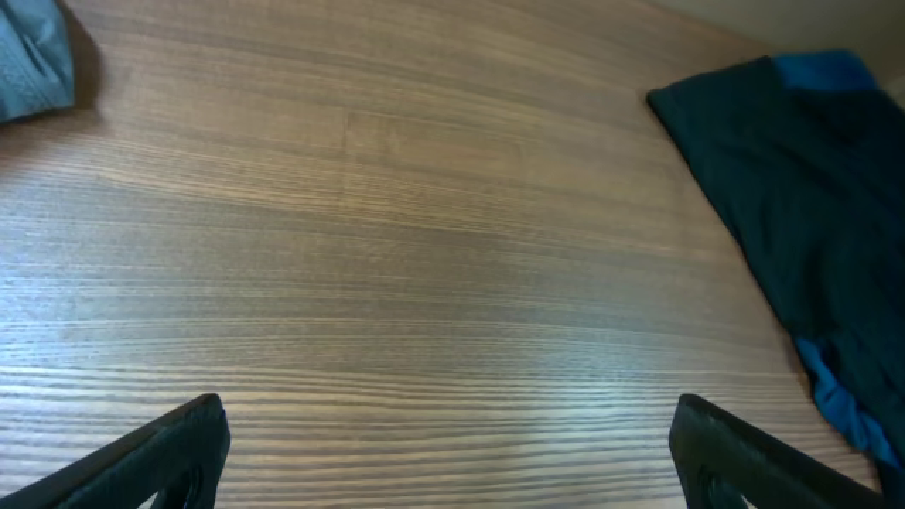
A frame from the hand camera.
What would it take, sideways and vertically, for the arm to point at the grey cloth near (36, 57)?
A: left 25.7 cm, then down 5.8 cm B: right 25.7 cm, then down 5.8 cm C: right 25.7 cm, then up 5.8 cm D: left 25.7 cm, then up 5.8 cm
D
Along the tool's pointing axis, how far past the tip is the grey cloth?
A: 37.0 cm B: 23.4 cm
B
